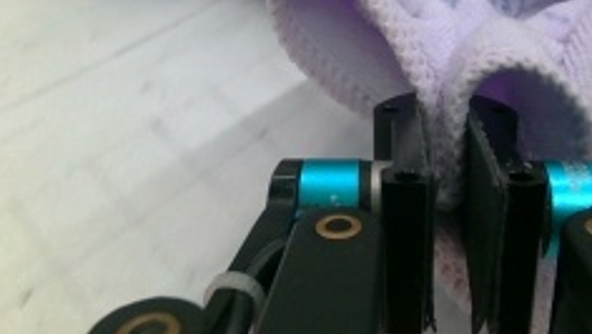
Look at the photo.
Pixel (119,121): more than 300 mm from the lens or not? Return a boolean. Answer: False
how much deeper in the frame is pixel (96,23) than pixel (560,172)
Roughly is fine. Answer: Approximately 113 mm
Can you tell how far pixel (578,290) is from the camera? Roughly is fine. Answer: Approximately 62 mm
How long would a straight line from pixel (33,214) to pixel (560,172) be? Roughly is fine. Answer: Approximately 126 mm
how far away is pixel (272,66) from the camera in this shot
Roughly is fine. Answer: Approximately 176 mm
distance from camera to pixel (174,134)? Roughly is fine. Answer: Approximately 162 mm
